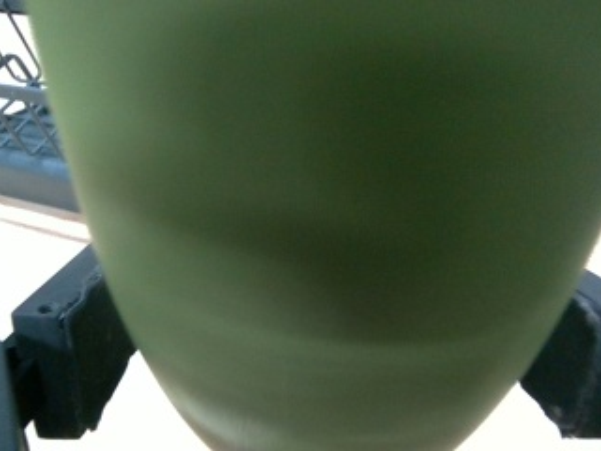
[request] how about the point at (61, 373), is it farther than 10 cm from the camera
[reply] No
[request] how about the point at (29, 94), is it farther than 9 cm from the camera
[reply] Yes
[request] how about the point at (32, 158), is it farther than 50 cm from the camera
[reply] No
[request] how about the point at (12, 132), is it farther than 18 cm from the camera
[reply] Yes
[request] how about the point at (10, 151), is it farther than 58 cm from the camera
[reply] No
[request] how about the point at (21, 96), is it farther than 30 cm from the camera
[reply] No
